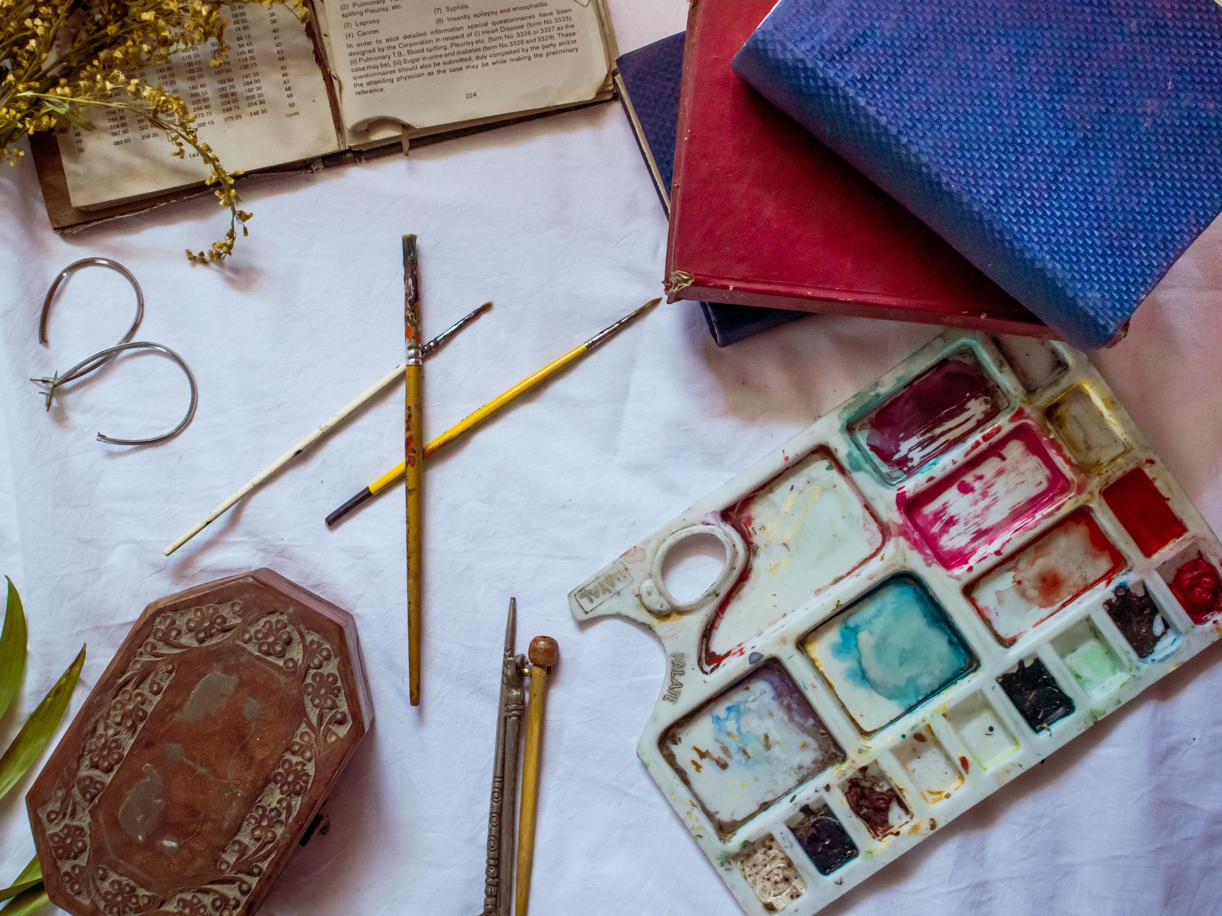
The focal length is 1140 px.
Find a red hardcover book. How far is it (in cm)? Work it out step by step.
Position in the image: (795, 202)
Endpoints: (683, 90), (1047, 335)
Span in the image = √((1047 − 683)² + (335 − 90)²) = 439 px
Actual span ≈ 15.6 cm
Distance from the camera = focal length × actual span / span in the image = 1140 × 15.6 / 439 = 40.5 cm
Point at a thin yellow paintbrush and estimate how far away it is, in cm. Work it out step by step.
Position in the image: (414, 454)
Endpoints: (410, 235), (414, 704)
Span in the image = √((414 − 410)² + (704 − 235)²) = 469 px
Actual span ≈ 18.3 cm
Distance from the camera = focal length × actual span / span in the image = 1140 × 18.3 / 469 = 44.5 cm
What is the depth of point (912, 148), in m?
0.375
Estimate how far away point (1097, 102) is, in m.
0.377
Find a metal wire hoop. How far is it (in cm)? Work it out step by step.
Position in the image: (108, 357)
Endpoints: (32, 379), (199, 400)
Span in the image = √((199 − 32)² + (400 − 379)²) = 168 px
Actual span ≈ 6.7 cm
Distance from the camera = focal length × actual span / span in the image = 1140 × 6.7 / 168 = 45.5 cm
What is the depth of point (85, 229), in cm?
46.4
